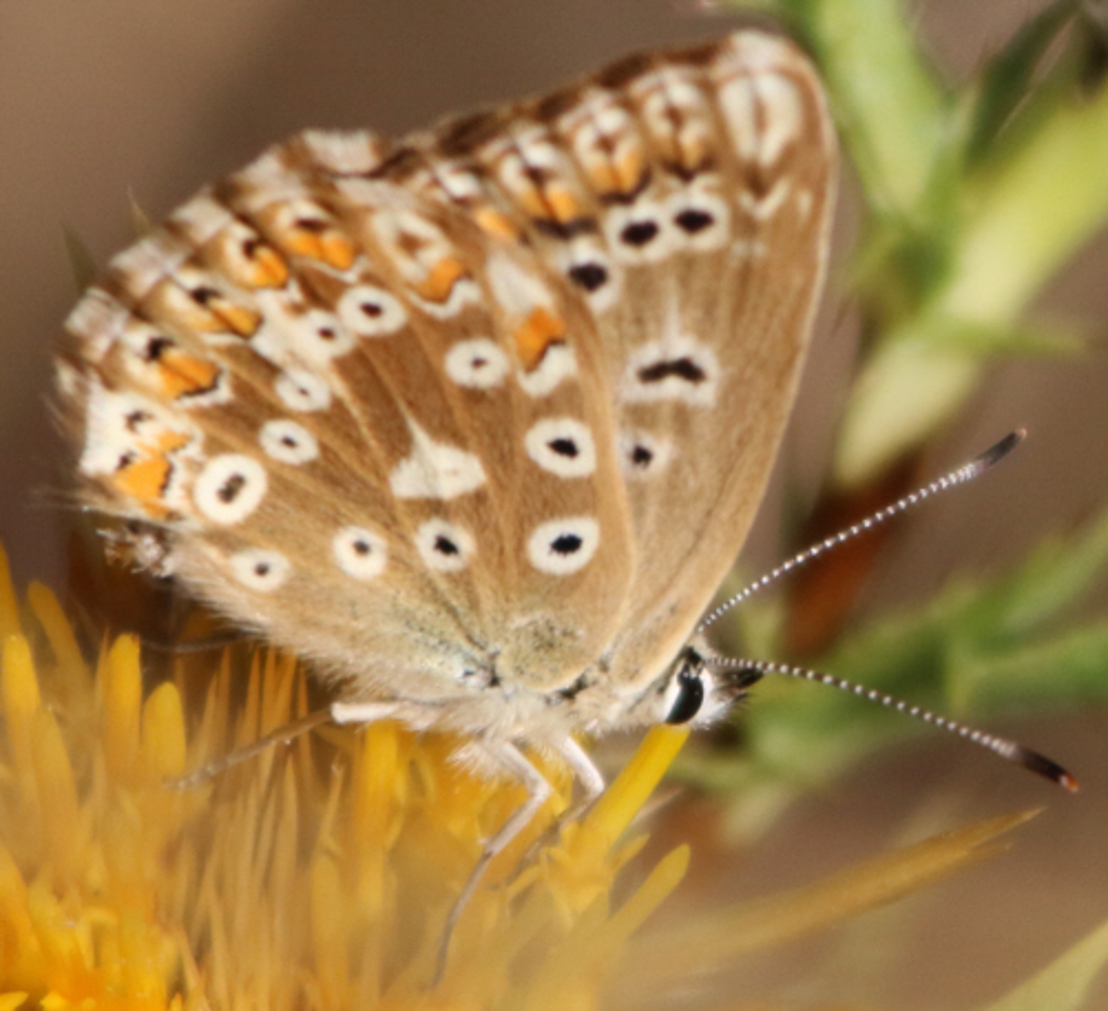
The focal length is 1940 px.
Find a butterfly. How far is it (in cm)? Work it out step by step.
Location: (476, 390)
Endpoints: (144, 563), (834, 178)
Apparent size = sqrt((834 - 144)**2 + (563 - 178)**2) = 790 px
Physical size ~ 2.0 cm
Depth = focal length * physical size / apparent size = 1940 * 2.0 / 790 = 4.9 cm
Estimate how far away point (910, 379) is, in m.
0.054
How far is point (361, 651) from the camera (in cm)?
5.1
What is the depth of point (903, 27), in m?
0.051
